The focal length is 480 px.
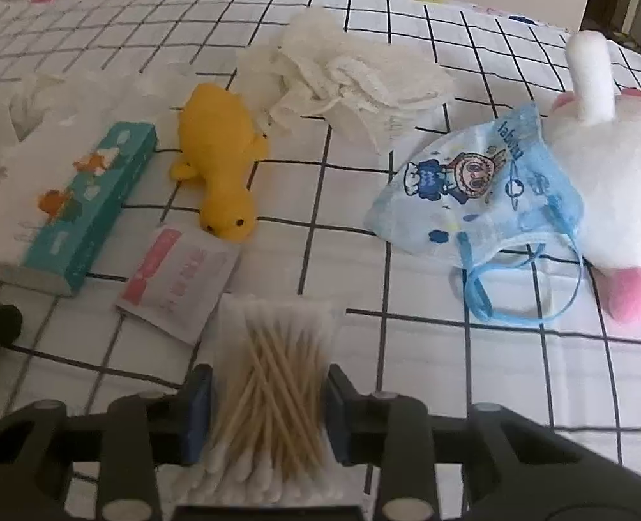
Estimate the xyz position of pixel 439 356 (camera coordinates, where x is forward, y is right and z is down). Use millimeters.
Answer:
(196, 51, 41)

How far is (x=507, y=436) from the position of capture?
8.2cm

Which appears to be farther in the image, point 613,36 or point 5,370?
point 613,36

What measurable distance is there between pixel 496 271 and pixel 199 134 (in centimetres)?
16.8

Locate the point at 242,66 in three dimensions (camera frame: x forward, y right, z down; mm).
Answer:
(277, -46, -122)

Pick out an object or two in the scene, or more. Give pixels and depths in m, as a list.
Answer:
- swab pack (274,391): 0.131 m

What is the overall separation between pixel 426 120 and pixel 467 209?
8.9 cm

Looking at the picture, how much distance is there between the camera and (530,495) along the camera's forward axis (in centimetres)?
5.9

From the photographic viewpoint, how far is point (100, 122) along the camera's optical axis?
0.25 m

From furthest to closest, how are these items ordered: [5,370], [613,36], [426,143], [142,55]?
[613,36], [142,55], [426,143], [5,370]

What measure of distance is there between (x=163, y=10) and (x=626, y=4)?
298.8 cm

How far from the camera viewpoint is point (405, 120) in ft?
0.94

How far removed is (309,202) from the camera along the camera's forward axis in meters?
0.25

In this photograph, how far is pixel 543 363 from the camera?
7.67 inches

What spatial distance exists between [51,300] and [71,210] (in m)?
0.04

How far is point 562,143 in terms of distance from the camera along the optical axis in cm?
20.5

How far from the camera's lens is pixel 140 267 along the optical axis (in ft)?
0.67

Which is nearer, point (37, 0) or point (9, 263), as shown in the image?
point (9, 263)
